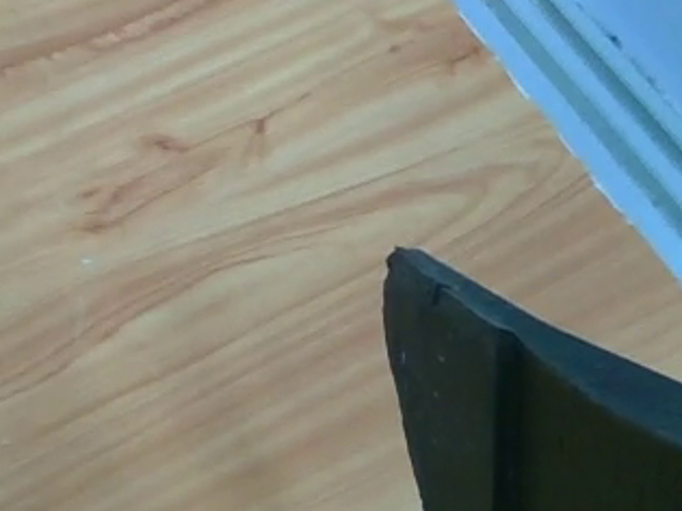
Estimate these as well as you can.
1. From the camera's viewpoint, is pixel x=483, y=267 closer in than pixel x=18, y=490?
No.
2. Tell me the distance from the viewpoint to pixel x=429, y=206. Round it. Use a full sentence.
The camera is separated from pixel x=429, y=206 by 0.37 meters.
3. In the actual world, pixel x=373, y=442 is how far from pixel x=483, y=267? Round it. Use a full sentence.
Taking depth into account, pixel x=373, y=442 and pixel x=483, y=267 are 0.08 meters apart.
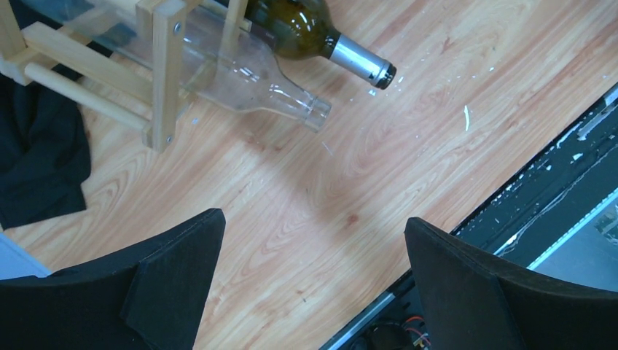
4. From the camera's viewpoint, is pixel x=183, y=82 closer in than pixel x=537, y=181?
Yes.
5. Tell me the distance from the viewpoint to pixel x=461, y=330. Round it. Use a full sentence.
The camera is separated from pixel x=461, y=330 by 0.09 meters.
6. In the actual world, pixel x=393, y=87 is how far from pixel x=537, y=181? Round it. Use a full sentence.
Taking depth into account, pixel x=393, y=87 and pixel x=537, y=181 are 0.25 meters apart.
